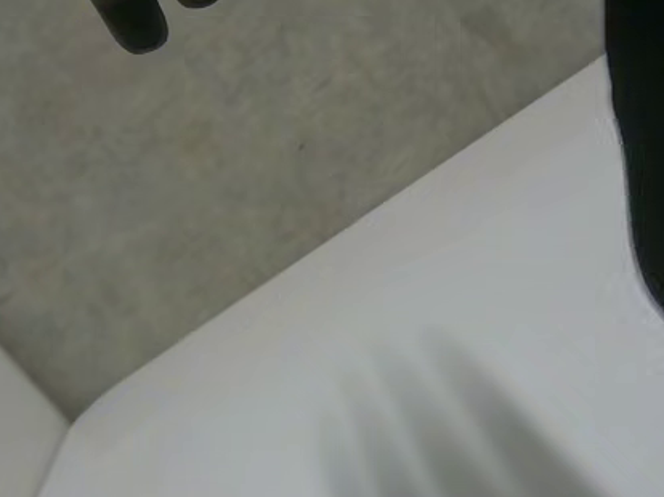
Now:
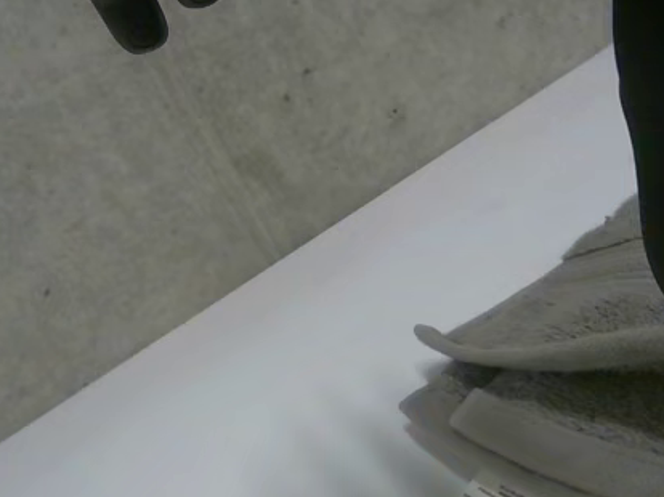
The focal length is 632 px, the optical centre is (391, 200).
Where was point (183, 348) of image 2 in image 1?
[430, 197]
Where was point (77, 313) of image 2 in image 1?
[328, 166]
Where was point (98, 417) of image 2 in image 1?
[363, 254]
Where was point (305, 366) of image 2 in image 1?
[581, 200]
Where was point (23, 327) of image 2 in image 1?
[284, 178]
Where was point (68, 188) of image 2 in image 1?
[316, 48]
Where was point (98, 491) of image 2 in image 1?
[395, 306]
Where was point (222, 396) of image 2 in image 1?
[495, 230]
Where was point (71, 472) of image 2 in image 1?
[357, 294]
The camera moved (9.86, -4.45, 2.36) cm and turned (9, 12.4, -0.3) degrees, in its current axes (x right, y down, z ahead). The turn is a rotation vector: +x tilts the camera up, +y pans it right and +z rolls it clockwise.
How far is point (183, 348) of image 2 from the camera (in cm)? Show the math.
Same point in image 1: (430, 197)
Lens distortion: small
Without the rotation = (430, 197) rotated by (-9, -12.4, 0.3) degrees = (291, 298)
Shift in x = 291 − 183 = 108 px
Pixels from centre = 291 − 391 = -100 px
Depth = (focal length × move right − pixels from centre × move ahead) ÷ shift = (632 × 9.86 − (-100) × 2.36) ÷ 108 = (6231.52 − (-236)) ÷ 108 = 6467.52 ÷ 108 = 59.9 cm
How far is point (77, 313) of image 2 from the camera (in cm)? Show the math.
Same point in image 1: (328, 166)
Lens distortion: small
Without the rotation = (328, 166) rotated by (-9, -12.4, 0.3) degrees = (184, 266)
Shift in x = 184 − 77 = 107 px
Pixels from centre = 184 − 391 = -207 px
Depth = (focal length × move right − pixels from centre × move ahead) ÷ shift = (632 × 9.86 − (-207) × 2.36) ÷ 107 = (6231.52 − (-488.52)) ÷ 107 = 6720.04 ÷ 107 = 62.8 cm
